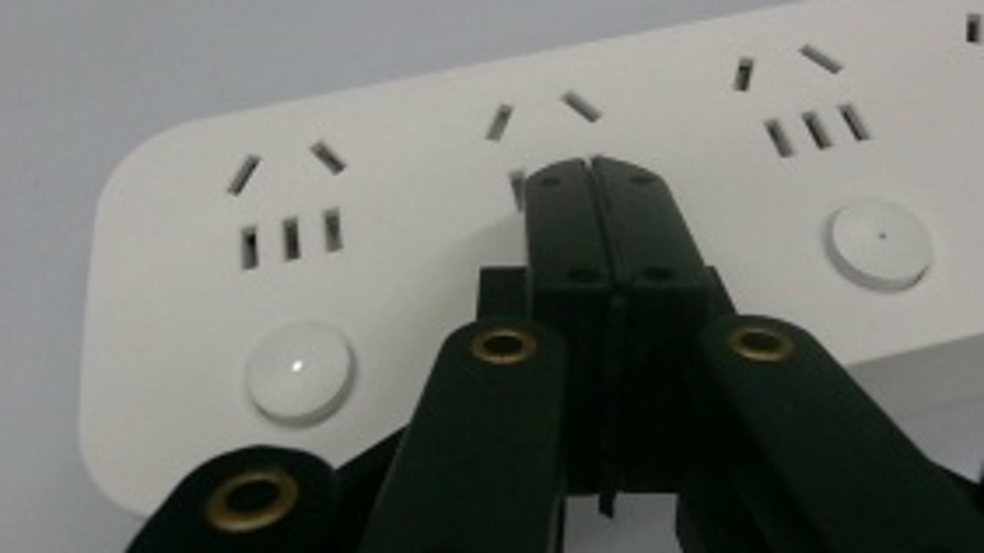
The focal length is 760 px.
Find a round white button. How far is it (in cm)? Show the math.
Pixel: (877, 239)
Opposite edges: (828, 245), (929, 245)
Apparent size = 929 - 828 = 101 px
Physical size ≈ 1.5 cm
Depth = focal length · physical size / apparent size = 760 · 1.5 / 101 = 11.3 cm
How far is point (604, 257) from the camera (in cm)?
8.4
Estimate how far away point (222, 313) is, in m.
0.111
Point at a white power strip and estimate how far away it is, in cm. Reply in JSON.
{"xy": [961, 152], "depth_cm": 11.8}
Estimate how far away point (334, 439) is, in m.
0.100
